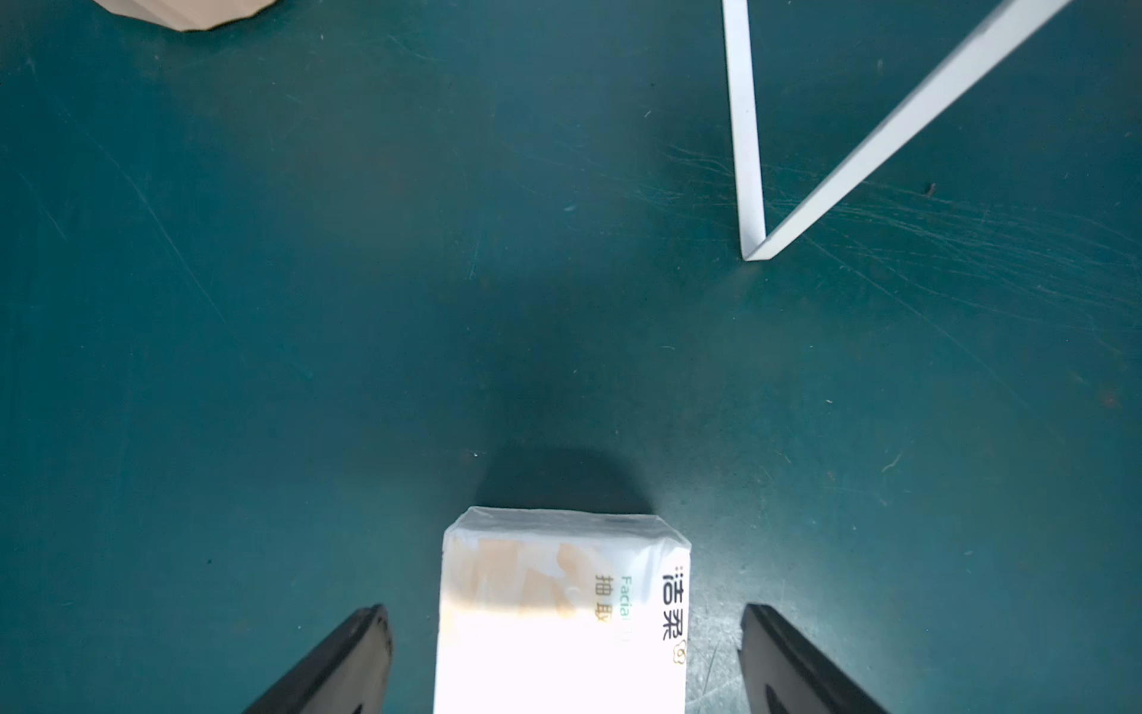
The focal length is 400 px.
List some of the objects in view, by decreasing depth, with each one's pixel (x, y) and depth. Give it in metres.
- white facial tissue pack: [545, 611]; 0.133 m
- white metal frame: [1012, 21]; 0.061 m

